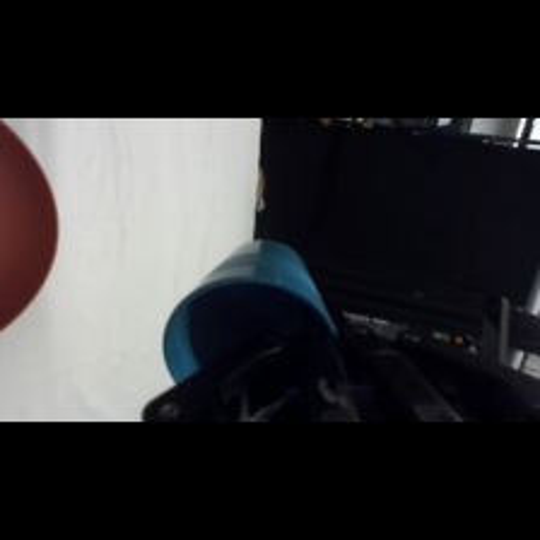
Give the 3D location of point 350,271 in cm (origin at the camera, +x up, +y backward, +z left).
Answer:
(1.0, -112.9, -30.9)

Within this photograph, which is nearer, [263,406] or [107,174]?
[263,406]

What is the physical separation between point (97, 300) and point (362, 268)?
3.145 ft

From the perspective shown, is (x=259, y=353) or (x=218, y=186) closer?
(x=259, y=353)

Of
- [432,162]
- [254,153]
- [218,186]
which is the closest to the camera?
[218,186]

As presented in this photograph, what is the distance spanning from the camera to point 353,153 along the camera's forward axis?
3.474 ft

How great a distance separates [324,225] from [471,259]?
53.8 cm

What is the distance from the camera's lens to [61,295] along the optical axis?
0.313 meters

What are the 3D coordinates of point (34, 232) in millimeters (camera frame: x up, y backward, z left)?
(33, -232, 187)

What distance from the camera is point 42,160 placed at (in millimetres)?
275

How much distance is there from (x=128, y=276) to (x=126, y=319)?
0.062 metres

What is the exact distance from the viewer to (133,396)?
0.444m

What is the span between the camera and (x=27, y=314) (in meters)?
0.285

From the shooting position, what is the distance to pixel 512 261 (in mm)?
1020

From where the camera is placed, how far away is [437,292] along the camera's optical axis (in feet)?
3.513

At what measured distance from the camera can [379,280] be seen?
1.112m

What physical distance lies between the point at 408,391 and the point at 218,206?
21.52 inches

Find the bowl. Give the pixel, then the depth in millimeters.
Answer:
(22, 222), 230 millimeters
